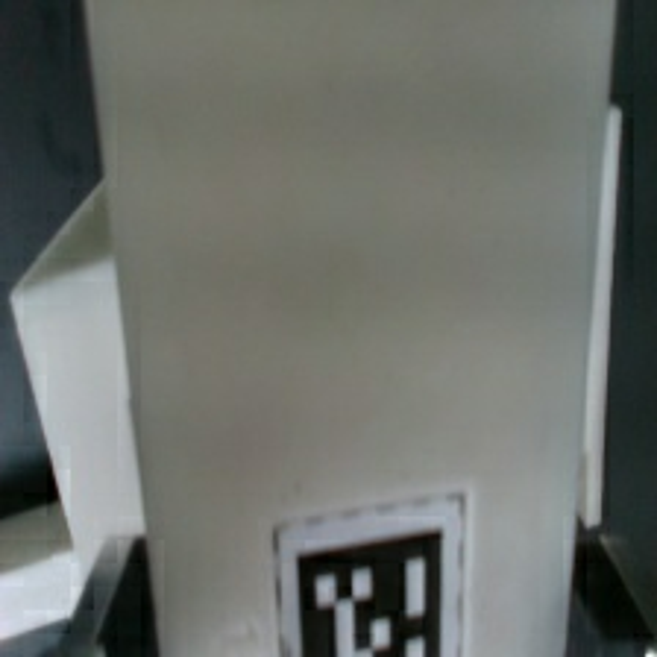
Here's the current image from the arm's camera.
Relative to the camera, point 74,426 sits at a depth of 103 millimeters.
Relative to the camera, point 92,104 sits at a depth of 204 millimeters.
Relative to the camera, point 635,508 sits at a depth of 277 millimeters.
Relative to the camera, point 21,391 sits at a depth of 229 millimeters.
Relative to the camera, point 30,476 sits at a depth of 238 millimeters.
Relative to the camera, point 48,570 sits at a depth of 219 millimeters.
